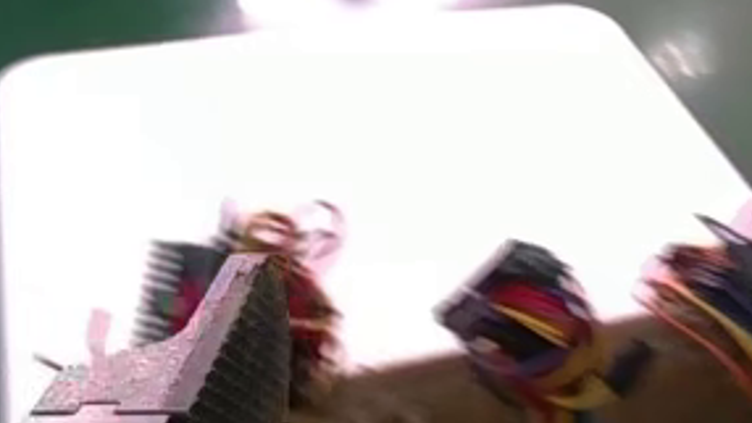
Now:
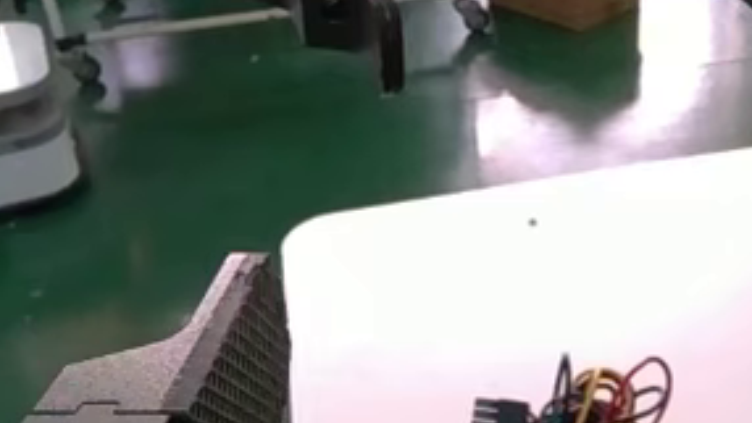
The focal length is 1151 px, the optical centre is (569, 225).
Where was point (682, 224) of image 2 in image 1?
[426, 83]
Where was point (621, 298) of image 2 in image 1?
[359, 154]
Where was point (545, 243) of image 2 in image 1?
[284, 96]
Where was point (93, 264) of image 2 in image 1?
out of view
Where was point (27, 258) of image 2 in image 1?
out of view
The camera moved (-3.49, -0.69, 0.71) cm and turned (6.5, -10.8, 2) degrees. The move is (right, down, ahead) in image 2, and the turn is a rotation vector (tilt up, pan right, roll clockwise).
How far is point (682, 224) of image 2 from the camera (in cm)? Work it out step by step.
Match in image 1: (426, 83)
Lens distortion: small
Without the rotation = (426, 83) rotated by (-6.5, 10.8, -2) degrees = (642, 216)
Disparity in x = 642 - 682 = -40 px
Pixels from centre = 642 - 569 = 73 px
Depth = (focal length * move right - pixels from centre * move ahead) / disparity = (1151 * (-3.49) - 73 * 0.71) / (-40) = (-4016.99 - 51.83) / (-40) = -4068.82 / (-40) = 101.7 cm
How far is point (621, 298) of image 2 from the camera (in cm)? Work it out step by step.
Match in image 1: (359, 154)
Lens distortion: small
Without the rotation = (359, 154) rotated by (-6.5, 10.8, -2) degrees = (578, 289)
Disparity in x = 578 - 621 = -43 px
Pixels from centre = 578 - 569 = 9 px
Depth = (focal length * move right - pixels from centre * move ahead) / disparity = (1151 * (-3.49) - 9 * 0.71) / (-43) = (-4016.99 - 6.39) / (-43) = -4023.38 / (-43) = 93.6 cm
